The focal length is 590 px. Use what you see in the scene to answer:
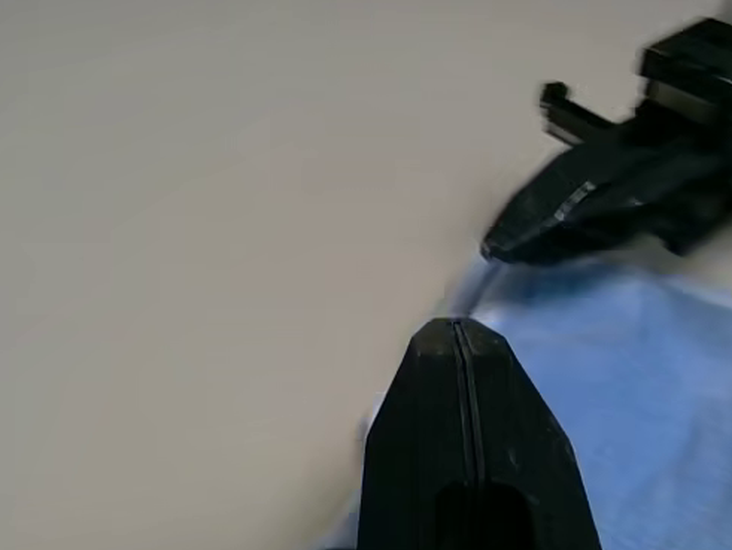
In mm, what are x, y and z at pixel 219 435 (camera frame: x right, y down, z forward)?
(-52, 58, 213)

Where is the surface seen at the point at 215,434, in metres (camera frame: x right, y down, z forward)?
(-0.054, 0.057, 0.213)

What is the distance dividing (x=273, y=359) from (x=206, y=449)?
4.5cm

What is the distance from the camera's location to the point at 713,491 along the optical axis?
0.18 m

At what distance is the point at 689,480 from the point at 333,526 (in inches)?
4.55

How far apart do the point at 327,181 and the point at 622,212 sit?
18.3 centimetres

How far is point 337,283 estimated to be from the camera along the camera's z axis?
27.3cm

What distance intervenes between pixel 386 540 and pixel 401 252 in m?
0.22

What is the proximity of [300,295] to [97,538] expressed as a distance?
0.12 m

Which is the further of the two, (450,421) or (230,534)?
(230,534)

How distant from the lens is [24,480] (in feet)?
0.66

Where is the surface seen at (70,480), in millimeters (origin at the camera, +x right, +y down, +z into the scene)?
(-99, 69, 201)

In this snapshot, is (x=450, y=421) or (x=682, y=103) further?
(x=682, y=103)

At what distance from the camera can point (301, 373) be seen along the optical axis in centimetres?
23.3

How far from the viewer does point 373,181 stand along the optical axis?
335 mm

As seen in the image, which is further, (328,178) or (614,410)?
(328,178)

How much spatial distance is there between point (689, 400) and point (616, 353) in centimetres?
2.9

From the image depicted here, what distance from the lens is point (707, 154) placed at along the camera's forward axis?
197mm

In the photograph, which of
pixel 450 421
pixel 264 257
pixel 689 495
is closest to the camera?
pixel 450 421

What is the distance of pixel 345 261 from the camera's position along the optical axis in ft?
0.93

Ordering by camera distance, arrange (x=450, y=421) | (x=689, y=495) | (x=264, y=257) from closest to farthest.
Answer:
1. (x=450, y=421)
2. (x=689, y=495)
3. (x=264, y=257)

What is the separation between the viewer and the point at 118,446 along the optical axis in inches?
8.29

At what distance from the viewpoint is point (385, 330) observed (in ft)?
0.82
